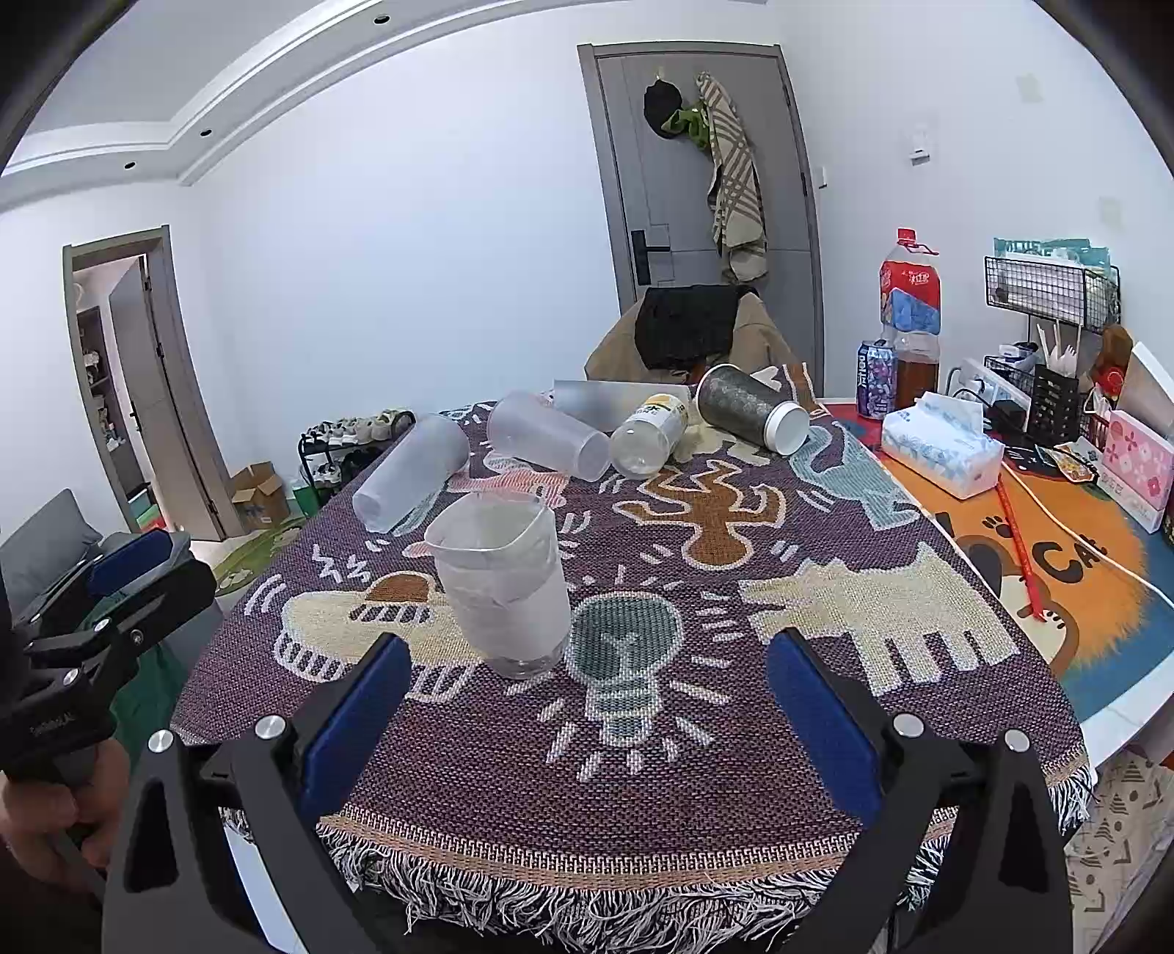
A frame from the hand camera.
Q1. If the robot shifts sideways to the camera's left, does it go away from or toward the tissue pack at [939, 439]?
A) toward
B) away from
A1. B

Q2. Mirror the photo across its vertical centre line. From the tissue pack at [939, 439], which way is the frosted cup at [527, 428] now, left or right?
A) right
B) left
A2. A

